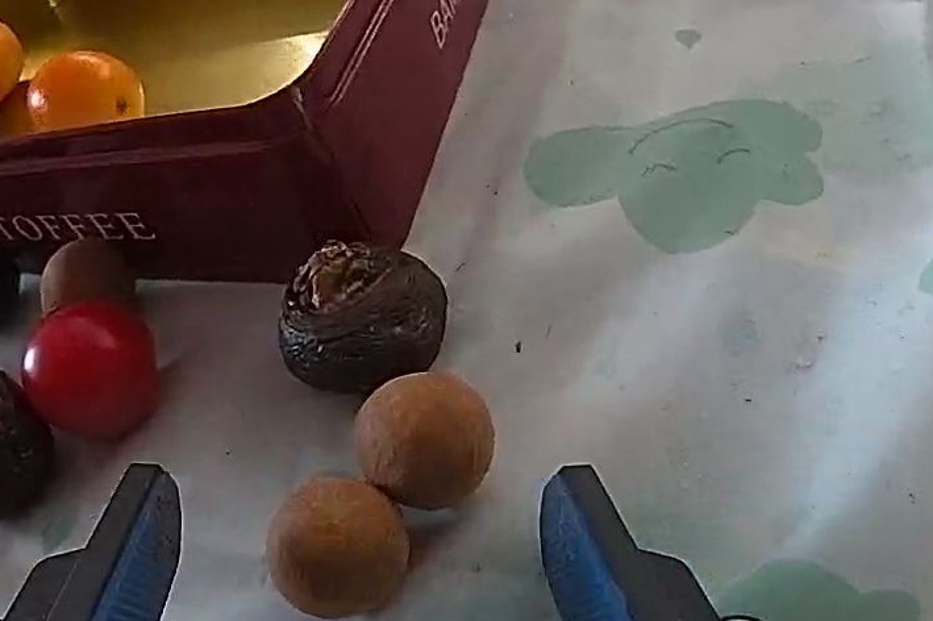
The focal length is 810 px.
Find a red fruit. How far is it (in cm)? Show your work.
Position in the image: (87, 357)
Endpoints: (90, 300), (90, 436)
Apparent size = 436 − 300 = 136 px
True size ≈ 3.0 cm
Depth = focal length × true size ÷ apparent size = 810 × 3.0 ÷ 136 = 17.9 cm
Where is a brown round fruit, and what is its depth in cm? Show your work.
Position in the image: (336, 541)
Endpoints: (267, 547), (409, 547)
Apparent size = 409 − 267 = 142 px
True size ≈ 2.3 cm
Depth = focal length × true size ÷ apparent size = 810 × 2.3 ÷ 142 = 13.1 cm
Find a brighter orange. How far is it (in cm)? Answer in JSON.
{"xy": [80, 90], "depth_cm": 24.3}
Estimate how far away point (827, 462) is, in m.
0.117
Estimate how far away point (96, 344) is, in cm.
16.6
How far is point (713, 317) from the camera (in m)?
0.143
